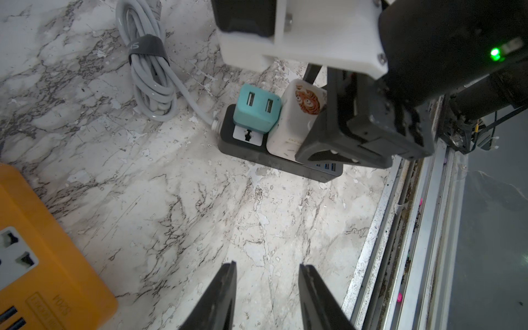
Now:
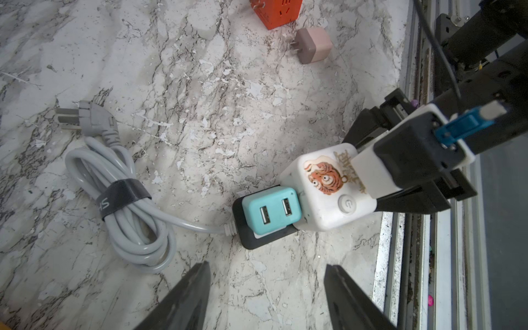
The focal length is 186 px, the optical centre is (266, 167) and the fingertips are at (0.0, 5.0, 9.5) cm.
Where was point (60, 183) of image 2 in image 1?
[110, 91]
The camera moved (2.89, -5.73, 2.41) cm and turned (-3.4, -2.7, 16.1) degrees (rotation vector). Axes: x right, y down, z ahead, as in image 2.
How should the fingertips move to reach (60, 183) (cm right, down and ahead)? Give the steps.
In image 1: (110, 91)
Lens distortion: small, but non-square pixels can throw off triangulation
Depth ≈ 19.4 cm
Right of the camera ≈ -21.7 cm
Down from the camera ≈ 1.5 cm
Offset = (right, down, depth) - fingertips = (-21.7, 1.5, 19.4) - (0.0, 5.0, 9.5) = (-21.7, -3.5, 9.9) cm
Between the fingers? no
